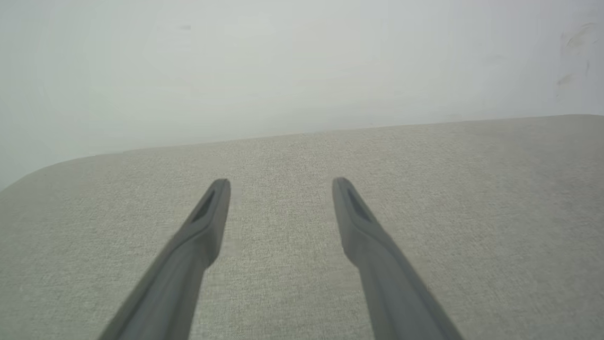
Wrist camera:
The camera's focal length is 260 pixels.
The range from the camera to the spot at (8, 76) is 0.461 m.
The spot at (126, 282) lies at roughly 0.196 m from the camera.
The estimated depth of the spot at (291, 167) from the camera is 0.323 m.
The image puts the spot at (525, 237) at a depth of 0.222 m.
Looking through the camera, the spot at (28, 106) is about 0.497 m away.
From where the picture was taken, the spot at (173, 259) is about 0.067 m away.
The estimated depth of the spot at (373, 81) from the camera is 0.560 m.
